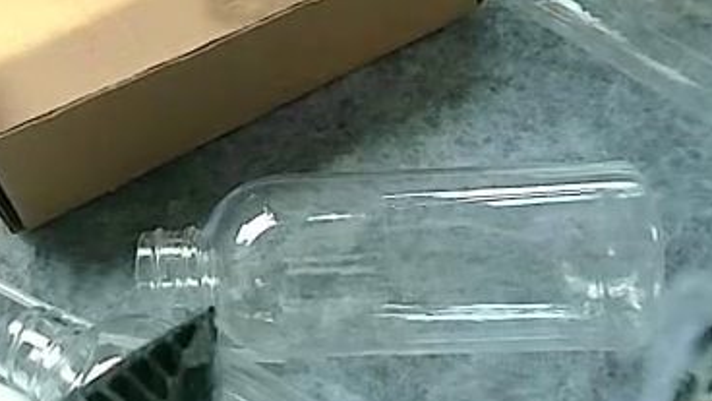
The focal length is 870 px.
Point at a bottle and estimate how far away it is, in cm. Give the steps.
Position in the image: (469, 260)
Edges: (136, 271), (662, 254)
Span in pixels = sqrt((662 - 136)^2 + (271 - 254)^2) = 526 px
Real span: about 13.1 cm
Distance from the camera = focal length * real span / span in pixels = 870 * 13.1 / 526 = 21.7 cm
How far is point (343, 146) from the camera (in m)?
0.24
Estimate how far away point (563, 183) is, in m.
0.23
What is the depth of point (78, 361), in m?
0.22
